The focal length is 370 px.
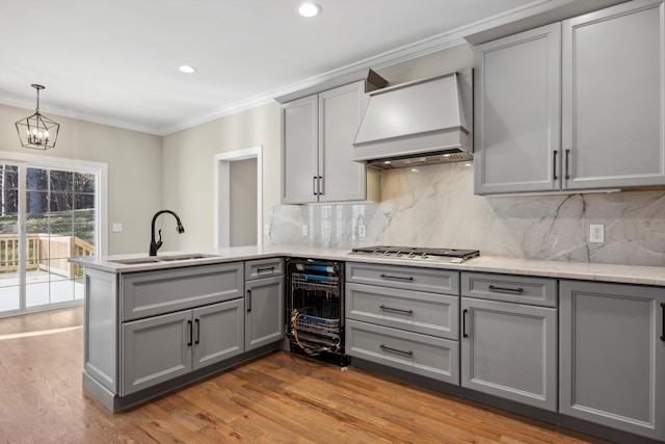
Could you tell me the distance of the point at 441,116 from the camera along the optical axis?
2559 mm

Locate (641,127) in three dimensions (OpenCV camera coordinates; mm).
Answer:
(1672, -512, 1979)

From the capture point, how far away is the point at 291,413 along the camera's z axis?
221cm

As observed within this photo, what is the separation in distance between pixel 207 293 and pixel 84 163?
3.60 metres

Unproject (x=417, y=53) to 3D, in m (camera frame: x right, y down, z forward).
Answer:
(0.72, -1.43, 3.12)

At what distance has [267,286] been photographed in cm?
305

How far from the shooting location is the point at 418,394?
2.44 m

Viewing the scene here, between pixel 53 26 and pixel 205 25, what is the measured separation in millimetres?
1149

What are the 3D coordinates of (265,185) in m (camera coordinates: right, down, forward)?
(-0.79, -0.43, 4.29)

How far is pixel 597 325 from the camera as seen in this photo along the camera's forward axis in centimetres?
189

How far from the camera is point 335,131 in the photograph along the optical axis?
10.7ft

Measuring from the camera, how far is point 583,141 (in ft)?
7.00

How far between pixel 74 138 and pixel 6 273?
6.06 ft

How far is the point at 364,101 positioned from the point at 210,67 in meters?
1.61

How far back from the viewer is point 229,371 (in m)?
2.81

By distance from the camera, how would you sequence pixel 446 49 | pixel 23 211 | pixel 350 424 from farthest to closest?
pixel 23 211 > pixel 446 49 > pixel 350 424

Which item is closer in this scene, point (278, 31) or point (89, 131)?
point (278, 31)

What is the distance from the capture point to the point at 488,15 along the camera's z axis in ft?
8.70

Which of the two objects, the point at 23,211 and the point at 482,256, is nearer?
the point at 482,256

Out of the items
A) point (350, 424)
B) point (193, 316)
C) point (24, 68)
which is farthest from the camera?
point (24, 68)

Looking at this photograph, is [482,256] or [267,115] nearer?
[482,256]

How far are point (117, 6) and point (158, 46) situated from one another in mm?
576

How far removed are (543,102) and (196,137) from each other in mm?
4381
